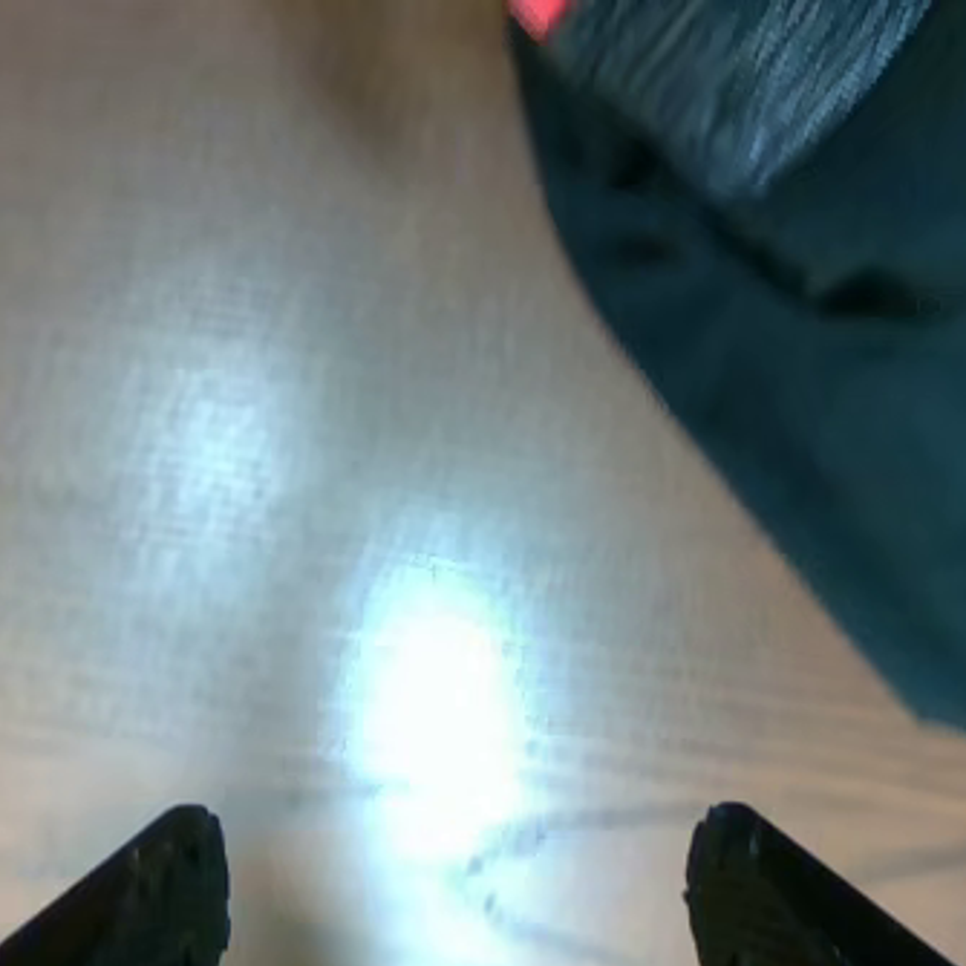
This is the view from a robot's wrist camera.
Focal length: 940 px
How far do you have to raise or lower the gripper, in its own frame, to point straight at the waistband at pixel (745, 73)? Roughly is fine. Up 0.07 metres
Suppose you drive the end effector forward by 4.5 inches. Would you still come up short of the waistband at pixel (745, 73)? No
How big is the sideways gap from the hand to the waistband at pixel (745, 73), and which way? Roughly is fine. Right 0.03 metres
